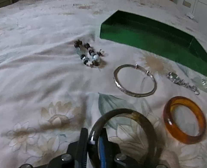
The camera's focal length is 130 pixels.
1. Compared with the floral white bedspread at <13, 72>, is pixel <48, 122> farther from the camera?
no
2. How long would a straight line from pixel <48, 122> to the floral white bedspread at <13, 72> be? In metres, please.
approx. 0.116 metres
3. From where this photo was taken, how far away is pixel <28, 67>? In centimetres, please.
approx. 19.2 centimetres
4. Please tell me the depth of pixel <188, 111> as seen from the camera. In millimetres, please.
approx. 166 millimetres
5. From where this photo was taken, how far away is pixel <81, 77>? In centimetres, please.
approx. 19.0 centimetres
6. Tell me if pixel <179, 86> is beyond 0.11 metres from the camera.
yes
